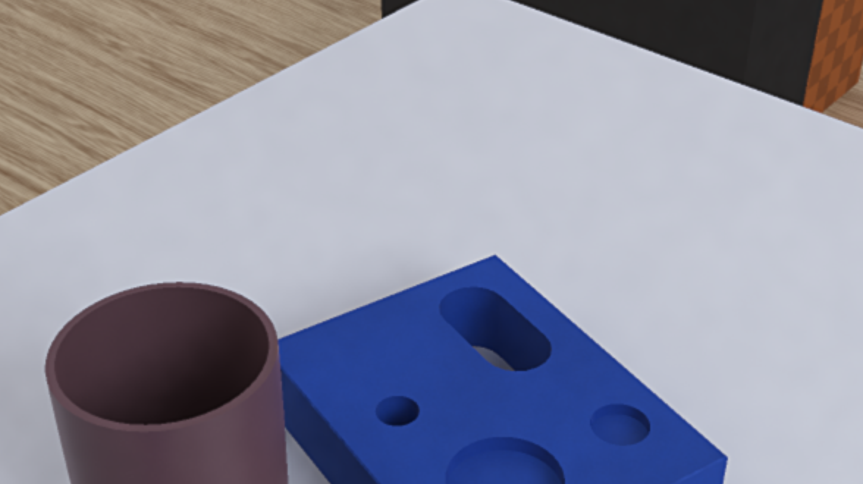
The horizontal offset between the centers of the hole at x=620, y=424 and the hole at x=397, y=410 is 6.2 centimeters.
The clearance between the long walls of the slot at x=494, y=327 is 2.1 centimeters.
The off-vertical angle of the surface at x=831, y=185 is 90°.
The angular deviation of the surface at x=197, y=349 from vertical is 0°.
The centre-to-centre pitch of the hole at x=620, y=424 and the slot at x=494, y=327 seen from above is 5.4 centimeters.
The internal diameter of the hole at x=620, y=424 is 1.7 centimeters.
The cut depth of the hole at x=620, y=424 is 0.4 centimeters.
